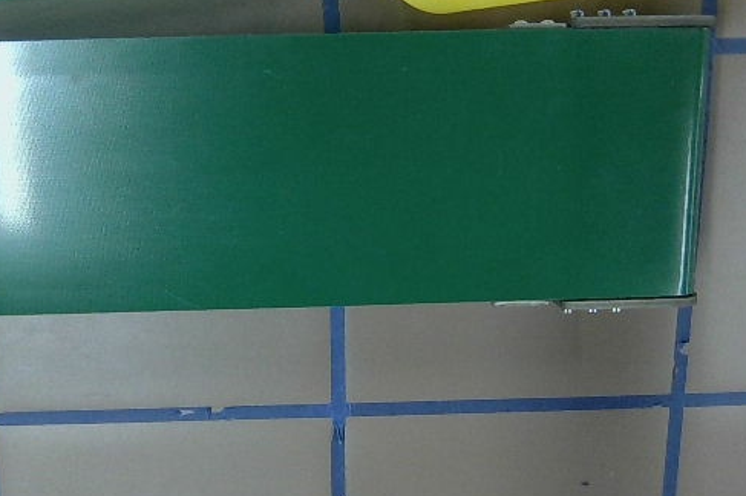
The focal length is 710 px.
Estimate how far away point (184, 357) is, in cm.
48.4
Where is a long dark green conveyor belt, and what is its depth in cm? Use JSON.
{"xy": [157, 173], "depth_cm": 39.1}
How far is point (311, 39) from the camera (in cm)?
37.8
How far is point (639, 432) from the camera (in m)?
0.505
